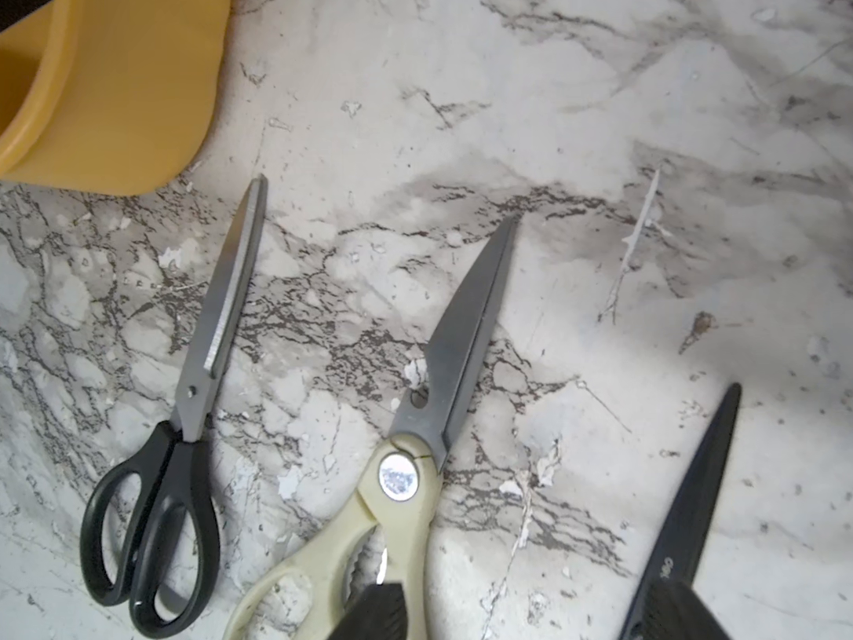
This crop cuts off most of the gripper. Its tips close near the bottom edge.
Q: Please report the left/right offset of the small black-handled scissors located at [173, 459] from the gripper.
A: Close to 13 cm left.
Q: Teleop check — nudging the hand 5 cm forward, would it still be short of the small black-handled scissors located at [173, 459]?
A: yes
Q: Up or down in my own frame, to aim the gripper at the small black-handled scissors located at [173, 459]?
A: Move the gripper down.
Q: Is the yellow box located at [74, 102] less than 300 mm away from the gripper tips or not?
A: yes
